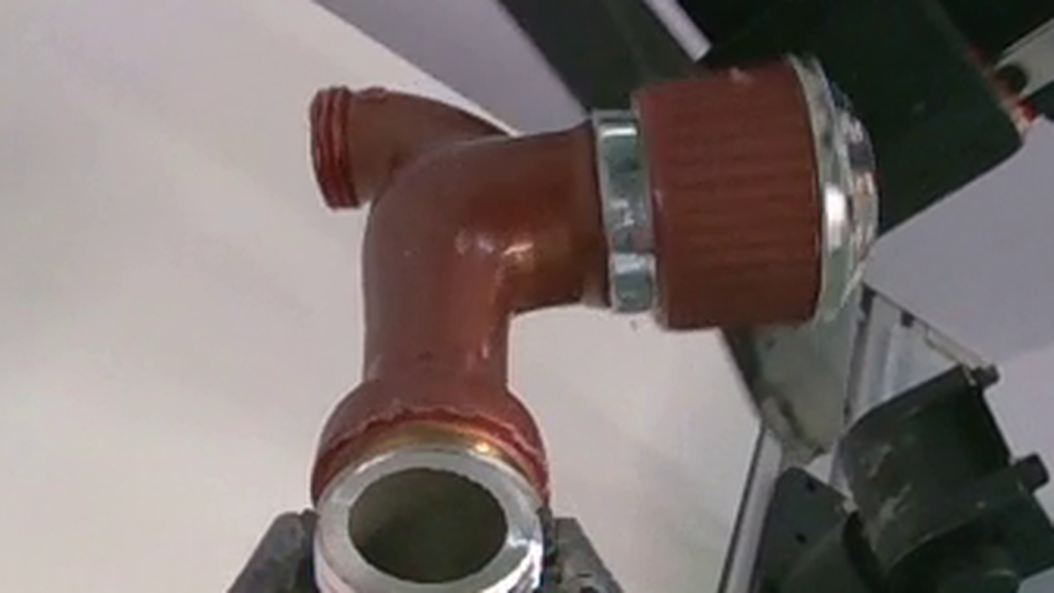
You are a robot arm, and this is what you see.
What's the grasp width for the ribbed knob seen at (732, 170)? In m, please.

About 0.022 metres.

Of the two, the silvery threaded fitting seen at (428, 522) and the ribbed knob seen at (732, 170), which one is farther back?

The ribbed knob.

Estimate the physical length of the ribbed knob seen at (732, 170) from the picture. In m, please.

About 0.034 metres.

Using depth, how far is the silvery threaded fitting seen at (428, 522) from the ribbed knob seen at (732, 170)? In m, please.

About 0.070 metres.

